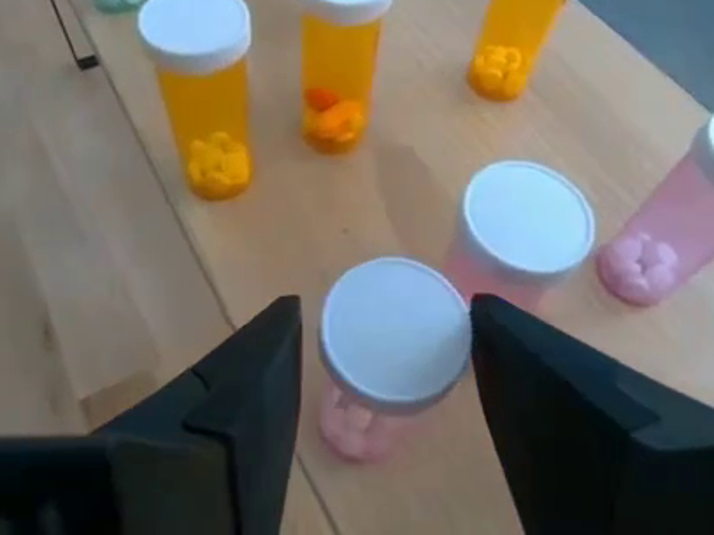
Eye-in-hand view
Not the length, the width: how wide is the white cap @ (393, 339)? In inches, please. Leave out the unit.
1.0
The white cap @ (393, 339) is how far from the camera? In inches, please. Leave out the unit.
3.9
